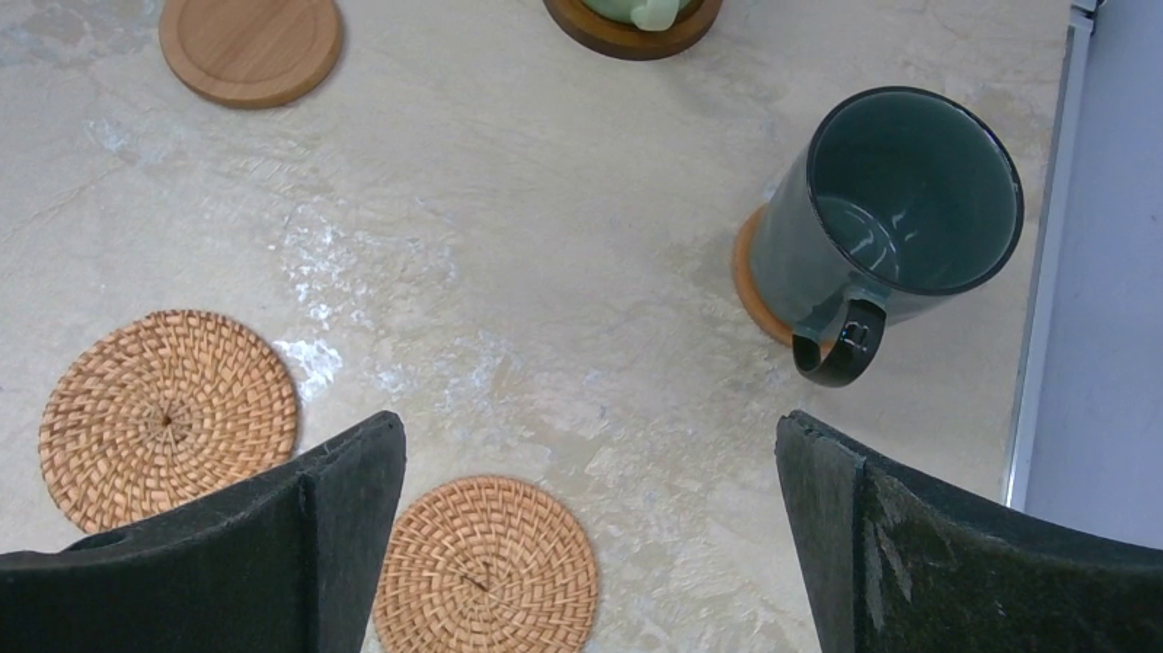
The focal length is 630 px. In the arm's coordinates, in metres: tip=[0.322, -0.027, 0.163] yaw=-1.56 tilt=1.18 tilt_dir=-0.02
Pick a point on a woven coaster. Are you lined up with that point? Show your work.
Woven coaster: at (171, 410)
Where the gripper would land if it went straight down: (565, 483)
Error right in the picture ≈ -0.179 m
Error up in the picture ≈ 0.029 m
Picture right, in the arm's axes = (cos(yaw), sin(yaw)) = (cos(-1.56), sin(-1.56)) = (0.011, -1.000)
Picture up, in the arm's axes = (-sin(yaw), cos(yaw)) = (1.000, 0.011)
Move = error right × picture right + error up × picture up = -0.179 × (0.011, -1.000) + 0.029 × (1.000, 0.011) = (0.027, 0.179) m
Target = tip + move = (0.322, -0.027) + (0.027, 0.179) = (0.349, 0.152) m
Distance to move = √(0.027² + 0.179²) = 0.181 m
Lined up (within 0.02 m)? 0.181 ≥ 0.02, so no
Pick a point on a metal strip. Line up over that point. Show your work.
Metal strip: at (1050, 218)
Where the gripper would land if it went straight down: (565, 483)
Error right in the picture ≈ 0.286 m
Error up in the picture ≈ 0.158 m
Picture right, in the arm's axes = (cos(yaw), sin(yaw)) = (cos(-1.56), sin(-1.56)) = (0.011, -1.000)
Picture up, in the arm's axes = (-sin(yaw), cos(yaw)) = (1.000, 0.011)
Move = error right × picture right + error up × picture up = 0.286 × (0.011, -1.000) + 0.158 × (1.000, 0.011) = (0.161, -0.284) m
Target = tip + move = (0.322, -0.027) + (0.161, -0.284) = (0.483, -0.311) m
Distance to move = √(0.161² + (-0.284)²) = 0.326 m
Lined up to begin with (within 0.02 m)? 0.326 ≥ 0.02, so no
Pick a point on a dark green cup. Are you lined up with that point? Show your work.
Dark green cup: at (891, 224)
Where the gripper would land if it went straight down: (565, 483)
Error right in the picture ≈ 0.163 m
Error up in the picture ≈ 0.129 m
Picture right, in the arm's axes = (cos(yaw), sin(yaw)) = (cos(-1.56), sin(-1.56)) = (0.011, -1.000)
Picture up, in the arm's axes = (-sin(yaw), cos(yaw)) = (1.000, 0.011)
Move = error right × picture right + error up × picture up = 0.163 × (0.011, -1.000) + 0.129 × (1.000, 0.011) = (0.131, -0.162) m
Target = tip + move = (0.322, -0.027) + (0.131, -0.162) = (0.453, -0.189) m
Distance to move = √(0.131² + (-0.162)²) = 0.208 m
Lined up (within 0.02 m)? 0.208 ≥ 0.02, so no
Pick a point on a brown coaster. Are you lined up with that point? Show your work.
Brown coaster: at (252, 50)
Where the gripper would land if it went straight down: (565, 483)
Error right in the picture ≈ -0.169 m
Error up in the picture ≈ 0.219 m
Picture right, in the arm's axes = (cos(yaw), sin(yaw)) = (cos(-1.56), sin(-1.56)) = (0.011, -1.000)
Picture up, in the arm's axes = (-sin(yaw), cos(yaw)) = (1.000, 0.011)
Move = error right × picture right + error up × picture up = -0.169 × (0.011, -1.000) + 0.219 × (1.000, 0.011) = (0.217, 0.171) m
Target = tip + move = (0.322, -0.027) + (0.217, 0.171) = (0.539, 0.144) m
Distance to move = √(0.217² + 0.171²) = 0.276 m
Lined up (within 0.02 m)? 0.276 ≥ 0.02, so no
